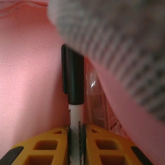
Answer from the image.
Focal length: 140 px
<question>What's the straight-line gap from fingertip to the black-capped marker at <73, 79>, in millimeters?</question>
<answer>41 mm.</answer>
